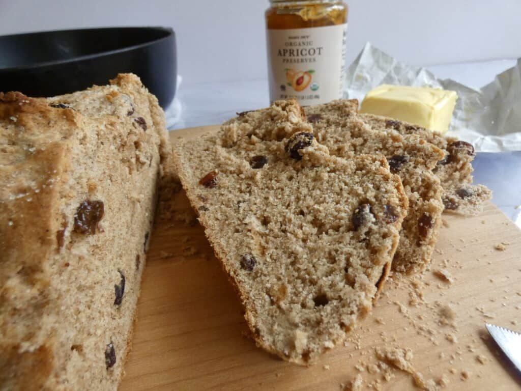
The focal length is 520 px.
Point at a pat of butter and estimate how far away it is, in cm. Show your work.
Position in the image: (412, 105)
Edge pixels: (364, 99), (453, 110)
Size in the image = √((453 - 364)² + (110 - 99)²) = 90 px
Physical size ≈ 8.6 cm
Distance from the camera = focal length × physical size / size in the image = 520 × 8.6 / 90 = 49.7 cm
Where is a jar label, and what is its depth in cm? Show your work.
Position in the image: (307, 64)
Edge pixels: (269, 81), (344, 46)
Size in the image = √((344 - 269)² + (81 - 46)²) = 83 px
Physical size ≈ 7.8 cm
Distance from the camera = focal length × physical size / size in the image = 520 × 7.8 / 83 = 48.9 cm
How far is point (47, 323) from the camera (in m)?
0.273
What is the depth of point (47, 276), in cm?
27.4
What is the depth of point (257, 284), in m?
0.322
